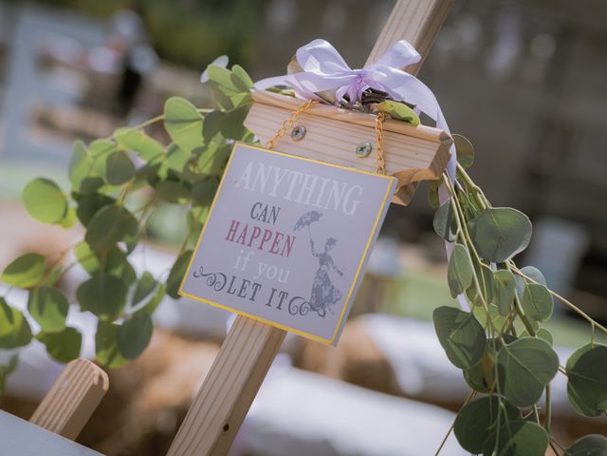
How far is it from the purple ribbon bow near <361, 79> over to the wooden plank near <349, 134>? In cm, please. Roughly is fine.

approx. 5 centimeters

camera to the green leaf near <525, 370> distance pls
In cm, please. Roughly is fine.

approx. 90 centimeters

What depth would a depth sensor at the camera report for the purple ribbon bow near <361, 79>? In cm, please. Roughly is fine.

approx. 97 centimeters

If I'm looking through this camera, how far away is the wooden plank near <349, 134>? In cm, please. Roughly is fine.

approx. 95 centimeters

